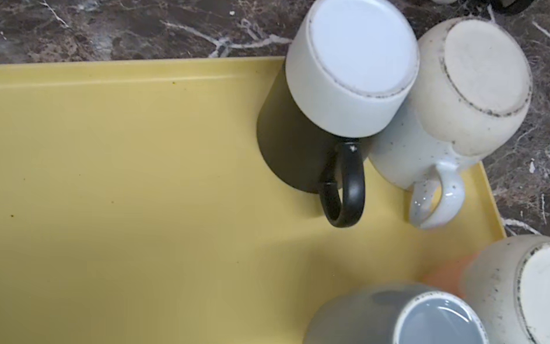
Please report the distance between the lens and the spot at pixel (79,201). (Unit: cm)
About 26.3 cm from the camera.
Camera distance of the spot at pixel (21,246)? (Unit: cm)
24.5 cm, roughly.
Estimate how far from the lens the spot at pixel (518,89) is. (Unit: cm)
Estimated at 25.0 cm.
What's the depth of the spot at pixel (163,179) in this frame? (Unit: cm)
Somewhere near 28.0 cm.
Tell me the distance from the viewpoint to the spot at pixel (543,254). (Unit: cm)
20.7 cm or so.
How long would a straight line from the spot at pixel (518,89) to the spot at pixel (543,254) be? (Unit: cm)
Straight line: 10.2 cm.
